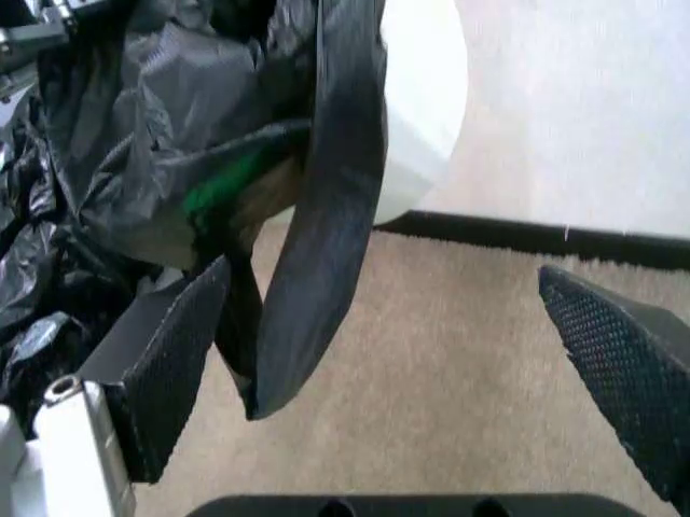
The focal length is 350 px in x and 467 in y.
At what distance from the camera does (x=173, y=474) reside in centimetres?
61.2

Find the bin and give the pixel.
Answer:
(425, 102)
